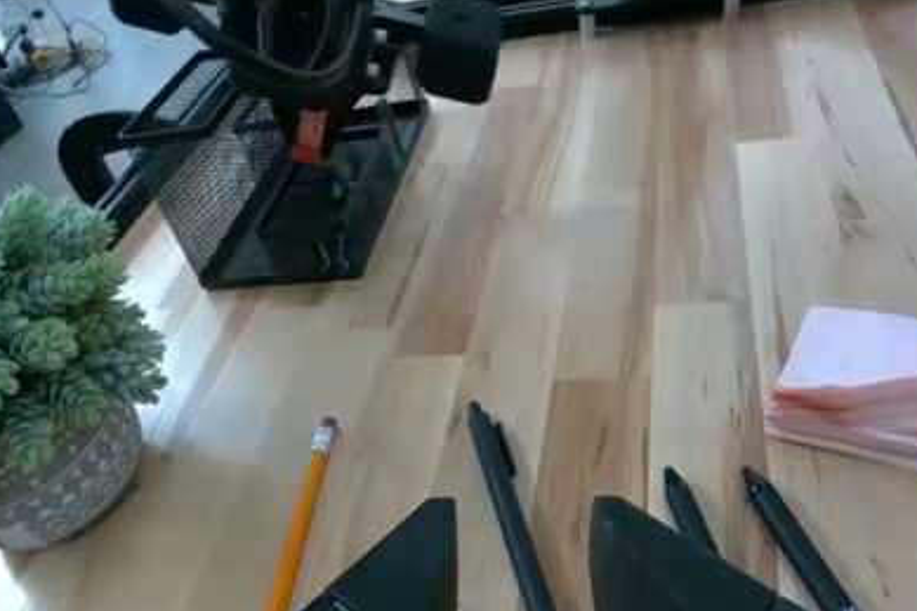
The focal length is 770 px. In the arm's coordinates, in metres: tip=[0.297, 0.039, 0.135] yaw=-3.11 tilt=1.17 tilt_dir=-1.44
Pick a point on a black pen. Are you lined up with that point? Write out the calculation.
Black pen: pixel (533, 586)
Where the gripper would land if lowered straight down: below the picture
Error right in the picture ≈ -0.019 m
Error up in the picture ≈ 0.085 m
Picture right, in the arm's axes = (cos(yaw), sin(yaw)) = (cos(-3.11), sin(-3.11)) = (-1.000, -0.032)
Picture up, in the arm's axes = (-sin(yaw), cos(yaw)) = (0.032, -1.000)
Move = error right * picture right + error up * picture up = -0.019 * (-1.000, -0.032) + 0.085 * (0.032, -1.000) = (0.022, -0.084) m
Target = tip + move = (0.297, 0.039) + (0.022, -0.084) = (0.319, -0.045) m
Distance to move = sqrt(0.022^2 + (-0.084)^2) = 0.087 m
Lined up (within 0.02 m)? 0.087 >= 0.02, so no
